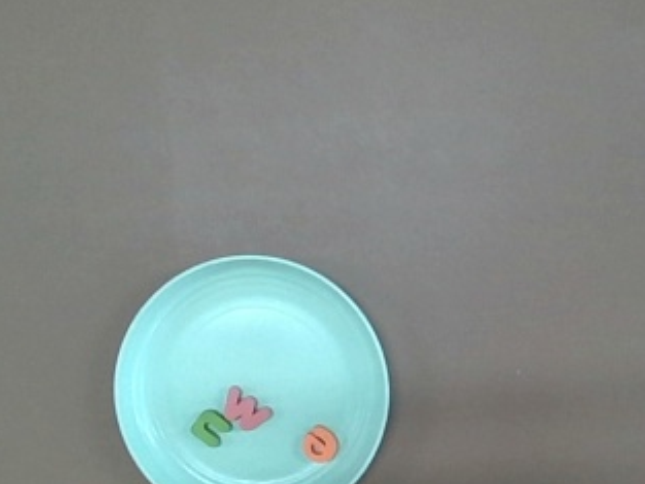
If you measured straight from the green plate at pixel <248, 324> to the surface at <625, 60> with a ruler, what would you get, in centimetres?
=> 33.1 cm
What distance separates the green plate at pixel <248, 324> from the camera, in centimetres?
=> 59.1 cm
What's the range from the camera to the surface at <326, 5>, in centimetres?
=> 59.0 cm
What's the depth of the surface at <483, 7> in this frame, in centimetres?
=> 58.1 cm
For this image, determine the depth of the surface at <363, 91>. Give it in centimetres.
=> 58.7 cm
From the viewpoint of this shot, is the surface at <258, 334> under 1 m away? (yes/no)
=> yes
